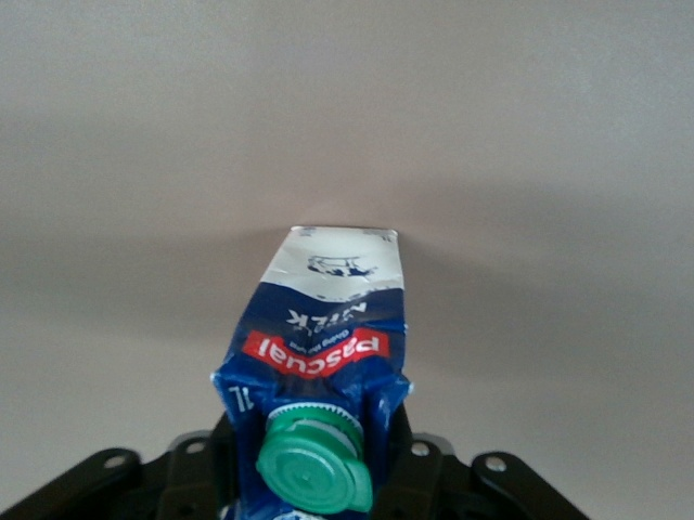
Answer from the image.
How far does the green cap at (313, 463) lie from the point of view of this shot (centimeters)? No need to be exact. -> 12 cm
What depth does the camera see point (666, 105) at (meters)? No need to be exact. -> 0.27 m
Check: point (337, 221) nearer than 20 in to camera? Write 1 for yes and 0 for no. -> 1
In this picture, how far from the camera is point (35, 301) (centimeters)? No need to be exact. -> 32 cm
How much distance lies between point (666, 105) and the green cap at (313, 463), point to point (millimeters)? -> 303 mm
